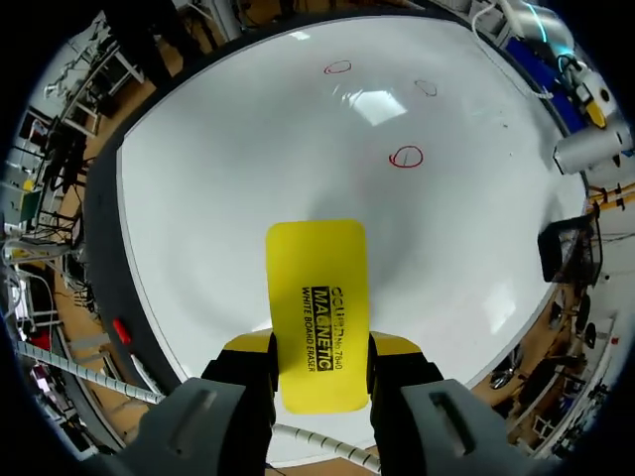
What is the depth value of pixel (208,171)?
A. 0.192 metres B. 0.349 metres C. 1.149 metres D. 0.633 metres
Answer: A
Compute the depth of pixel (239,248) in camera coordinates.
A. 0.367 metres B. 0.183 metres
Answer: B
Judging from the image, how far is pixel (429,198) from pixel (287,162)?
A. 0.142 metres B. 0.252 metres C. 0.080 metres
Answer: A
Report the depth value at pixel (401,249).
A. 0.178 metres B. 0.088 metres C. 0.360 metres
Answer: A
